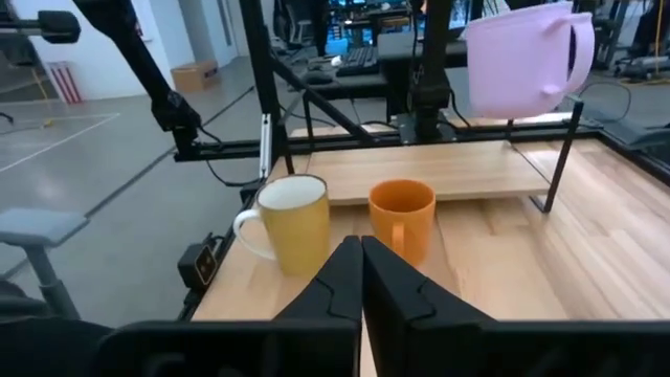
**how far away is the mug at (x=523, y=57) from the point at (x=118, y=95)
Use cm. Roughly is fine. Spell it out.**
five hundred ninety-nine centimetres

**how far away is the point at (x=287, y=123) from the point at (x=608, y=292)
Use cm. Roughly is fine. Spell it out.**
sixty-seven centimetres

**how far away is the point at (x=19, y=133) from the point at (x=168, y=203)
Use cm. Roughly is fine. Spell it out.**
three hundred forty centimetres

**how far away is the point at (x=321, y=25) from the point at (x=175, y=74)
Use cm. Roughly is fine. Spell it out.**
two hundred seventeen centimetres

